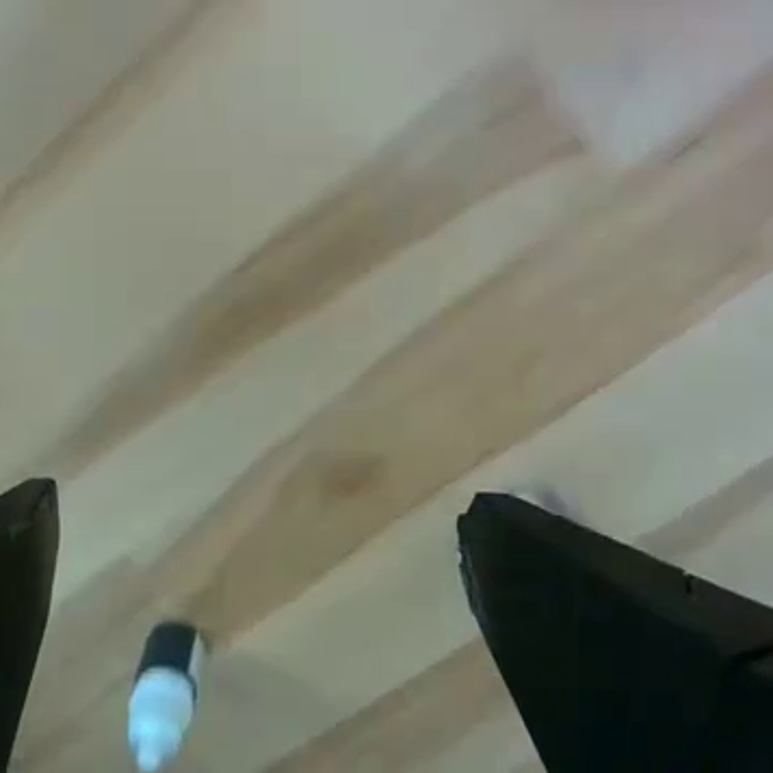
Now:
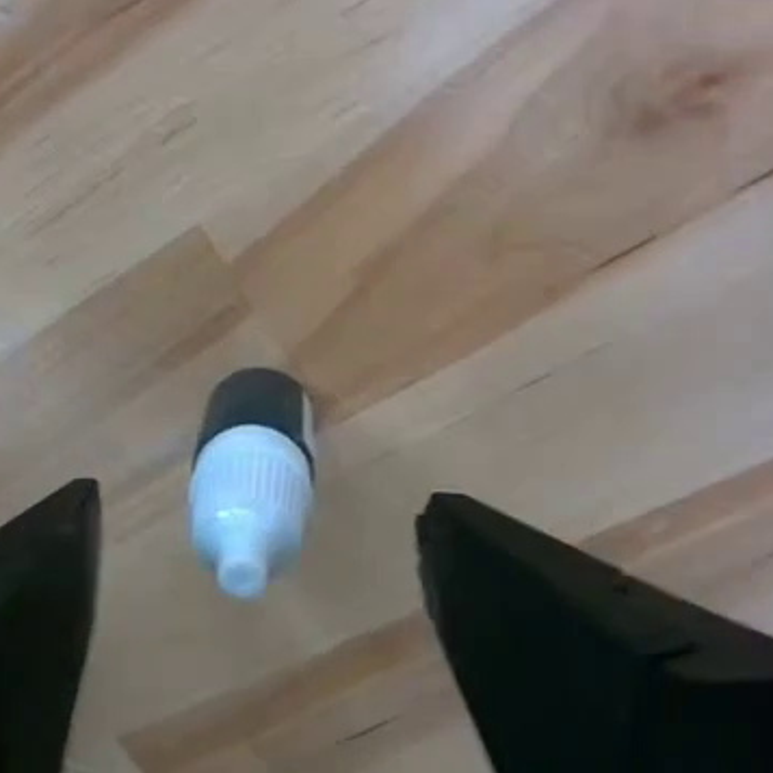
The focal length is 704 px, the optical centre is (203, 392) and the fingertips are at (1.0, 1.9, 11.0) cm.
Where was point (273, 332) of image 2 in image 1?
[175, 603]
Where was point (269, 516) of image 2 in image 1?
[164, 728]
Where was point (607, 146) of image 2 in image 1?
[328, 499]
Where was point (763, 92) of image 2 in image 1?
[397, 468]
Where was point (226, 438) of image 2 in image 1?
[147, 675]
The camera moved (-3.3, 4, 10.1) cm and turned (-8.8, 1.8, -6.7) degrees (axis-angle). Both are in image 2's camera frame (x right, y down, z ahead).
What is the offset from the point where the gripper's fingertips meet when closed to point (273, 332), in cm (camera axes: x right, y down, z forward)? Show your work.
Same point in image 1: (175, 603)
Lens distortion: small
With the camera's turn undone = (175, 603) rotated by (8.8, -1.8, 6.7) degrees = (137, 484)
Parallax in y = 484 − 332 = 152 px
Pixels from centre = 484 − 392 = 92 px
Depth = (focal length × move down − pixels from centre × move ahead) / parallax = (704 × 4 − 92 × 10.1) / 152 = (2816 − 929.2) / 152 = 1886.8 / 152 = 12.4 cm
Right of the camera = (x − centre x) × depth / focal length = (273 − 203) × 12.4 / 704 = 1.2 cm
Down from the camera = (y − centre y) × depth / focal length = (332 − 392) × 12.4 / 704 = -1.1 cm
Offset = (right, down, depth) − fingertips = (1.2, -1.1, 12.4) − (1.0, 1.9, 11.0) = (0.2, -3.0, 1.4) cm
Is that point where the fingertips would close? no
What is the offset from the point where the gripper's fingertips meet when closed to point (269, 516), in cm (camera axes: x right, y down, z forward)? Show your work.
Same point in image 1: (164, 728)
Lens distortion: small
With the camera's turn undone = (164, 728) rotated by (8.8, -1.8, 6.7) degrees = (114, 597)
Parallax in x = 114 − 269 = -155 px
Pixels from centre = 114 − 203 = -89 px
Depth = (focal length × move right − pixels from centre × move ahead) / parallax = (704 × (-3.3) − (-89) × 10.1) / (-155) = (-2323.2 − (-898.9)) / (-155) = -1424.3 / (-155) = 9.2 cm
Right of the camera = (x − centre x) × depth / focal length = (269 − 203) × 9.2 / 704 = 0.9 cm
Down from the camera = (y − centre y) × depth / focal length = (516 − 392) × 9.2 / 704 = 1.6 cm
Offset = (right, down, depth) − fingertips = (0.9, 1.6, 9.2) − (1.0, 1.9, 11.0) = (-0.1, -0.3, -1.8) cm
Is that point where the fingertips would close? yes
